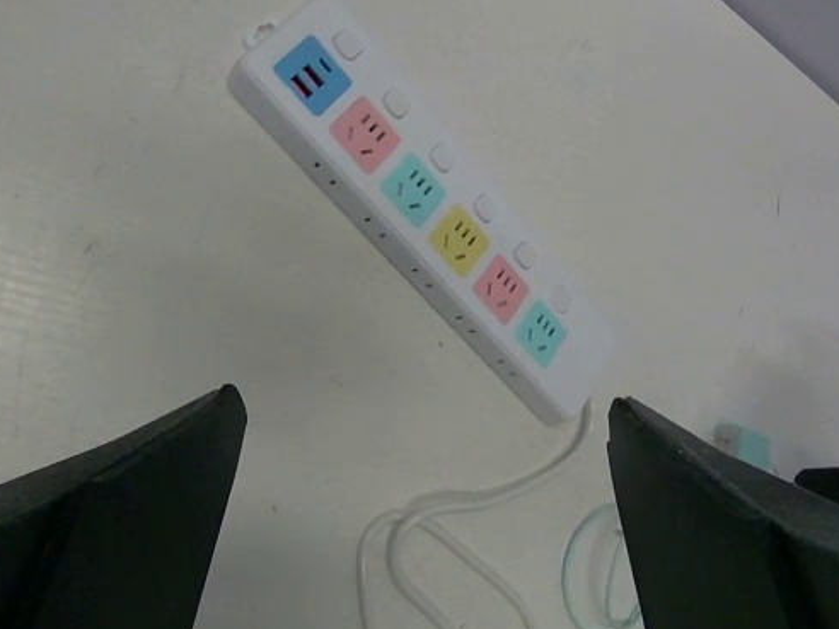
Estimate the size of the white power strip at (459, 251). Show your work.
Actual span ≈ 29.6 cm
Edge pixels: (273, 31), (585, 401)
Apparent span = √((585 − 273)² + (401 − 31)²) = 484 px
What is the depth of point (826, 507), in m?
0.09
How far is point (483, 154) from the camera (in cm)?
46.1
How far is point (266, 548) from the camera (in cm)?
35.8
